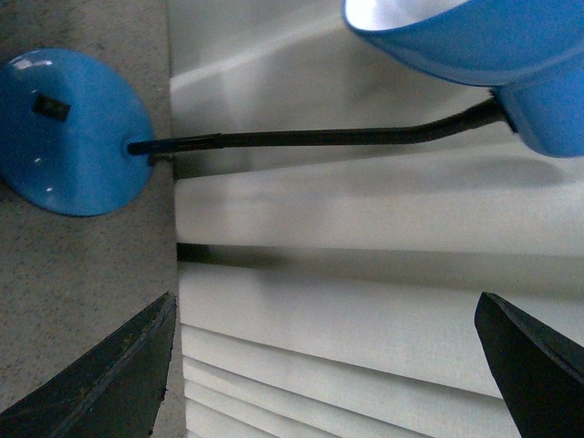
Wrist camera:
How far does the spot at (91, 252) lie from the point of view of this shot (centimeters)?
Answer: 32.9 cm.
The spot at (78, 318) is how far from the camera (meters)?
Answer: 0.319 m.
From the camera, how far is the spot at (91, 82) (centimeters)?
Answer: 31.0 cm.
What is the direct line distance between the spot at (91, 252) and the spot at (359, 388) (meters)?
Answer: 0.260 m.
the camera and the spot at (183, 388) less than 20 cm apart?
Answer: Nope.
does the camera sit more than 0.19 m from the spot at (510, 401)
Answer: Nope.
